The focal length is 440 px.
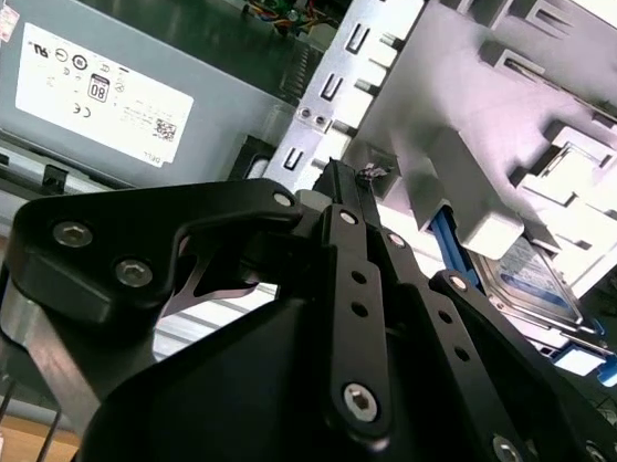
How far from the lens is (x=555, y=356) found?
0.964 ft

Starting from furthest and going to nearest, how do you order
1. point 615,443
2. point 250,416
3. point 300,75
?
point 300,75, point 615,443, point 250,416

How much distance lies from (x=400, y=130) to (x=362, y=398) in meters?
0.33

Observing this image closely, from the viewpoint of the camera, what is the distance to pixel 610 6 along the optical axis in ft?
1.01

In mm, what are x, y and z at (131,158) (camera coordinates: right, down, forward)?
(-90, -37, 219)

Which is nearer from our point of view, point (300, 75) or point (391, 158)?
point (300, 75)

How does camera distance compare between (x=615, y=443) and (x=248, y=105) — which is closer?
(x=615, y=443)

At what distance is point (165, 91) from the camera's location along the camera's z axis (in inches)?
7.87

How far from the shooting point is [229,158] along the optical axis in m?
0.22

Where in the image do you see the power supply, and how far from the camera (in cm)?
(101, 85), 20.0 cm

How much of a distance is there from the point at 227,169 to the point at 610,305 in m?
1.70

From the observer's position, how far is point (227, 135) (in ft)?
0.69

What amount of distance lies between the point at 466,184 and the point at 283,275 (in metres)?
0.22

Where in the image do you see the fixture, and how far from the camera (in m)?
(457, 85), 0.341 m

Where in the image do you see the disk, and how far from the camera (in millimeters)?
[533, 280], 322 millimeters

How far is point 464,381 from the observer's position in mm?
77

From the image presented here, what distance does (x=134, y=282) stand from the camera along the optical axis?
7.2cm

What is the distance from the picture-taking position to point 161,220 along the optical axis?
88 mm

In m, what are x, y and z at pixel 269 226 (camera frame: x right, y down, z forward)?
(-0.010, -0.001, 0.109)

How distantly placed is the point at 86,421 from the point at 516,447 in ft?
0.22
